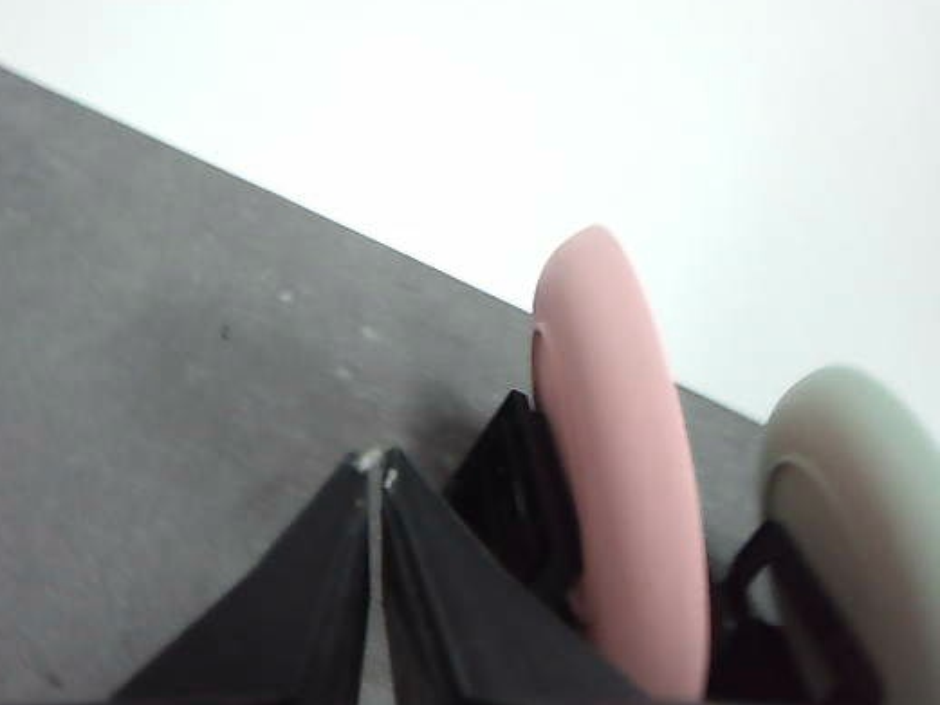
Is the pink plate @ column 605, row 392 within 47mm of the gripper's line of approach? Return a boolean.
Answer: false
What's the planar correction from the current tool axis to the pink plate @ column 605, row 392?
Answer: 80mm to the right; 67mm down
